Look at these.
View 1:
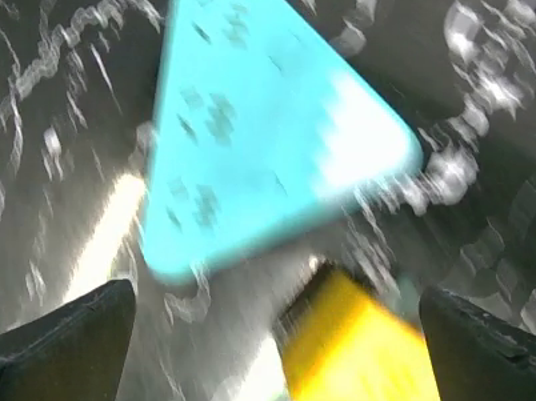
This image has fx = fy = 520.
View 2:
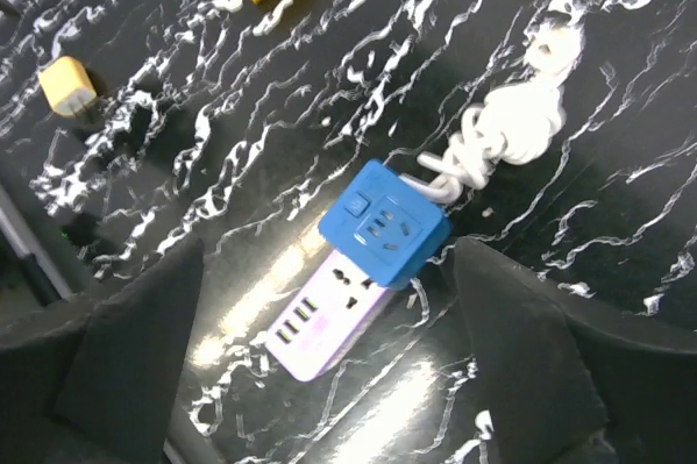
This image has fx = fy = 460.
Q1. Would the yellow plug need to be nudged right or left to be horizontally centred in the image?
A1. right

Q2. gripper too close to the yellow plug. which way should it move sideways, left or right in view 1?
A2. left

